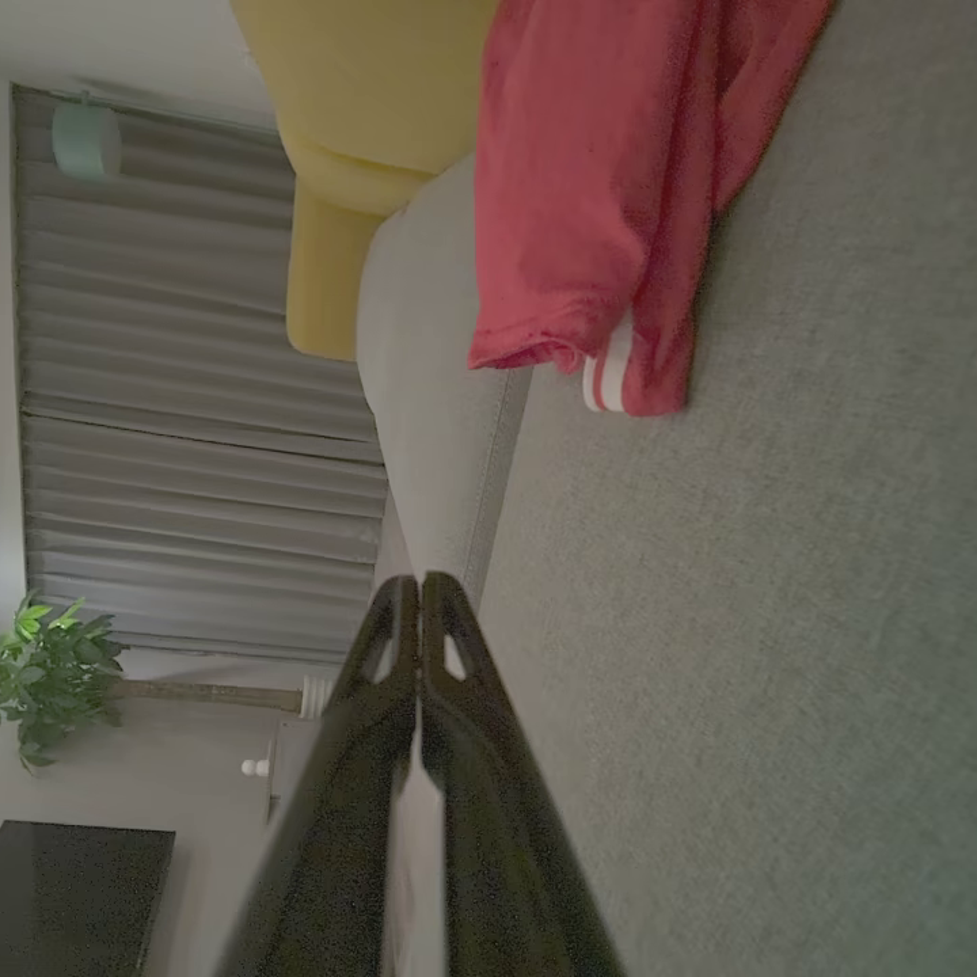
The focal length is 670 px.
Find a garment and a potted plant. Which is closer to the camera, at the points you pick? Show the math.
Garment: at (603, 190), depth ≈ 19.9 cm
Potted plant: at (53, 673), depth ≈ 322.8 cm
Comparison: 19.9 < 322.8
Closer to the camera: garment
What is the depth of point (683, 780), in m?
0.19
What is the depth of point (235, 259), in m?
3.39
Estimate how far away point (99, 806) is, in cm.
301.8
